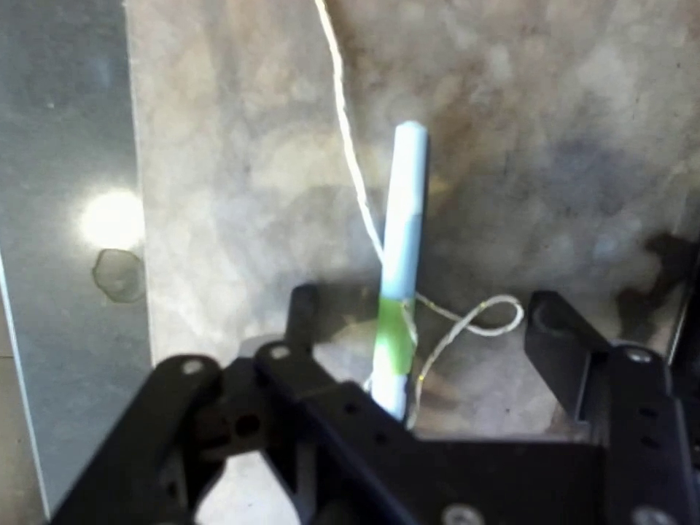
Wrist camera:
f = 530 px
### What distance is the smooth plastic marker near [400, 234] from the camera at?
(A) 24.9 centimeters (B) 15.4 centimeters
(B)

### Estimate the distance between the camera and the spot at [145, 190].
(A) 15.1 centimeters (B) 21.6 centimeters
(A)

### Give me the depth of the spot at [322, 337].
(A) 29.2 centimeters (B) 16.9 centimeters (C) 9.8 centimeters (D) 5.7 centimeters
(B)

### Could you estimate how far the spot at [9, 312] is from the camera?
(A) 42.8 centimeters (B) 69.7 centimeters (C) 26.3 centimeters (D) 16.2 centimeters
(D)

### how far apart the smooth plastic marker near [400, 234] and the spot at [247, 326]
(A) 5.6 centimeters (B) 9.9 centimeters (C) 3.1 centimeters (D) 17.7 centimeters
(A)

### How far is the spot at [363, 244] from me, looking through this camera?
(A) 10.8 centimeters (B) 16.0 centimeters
(B)

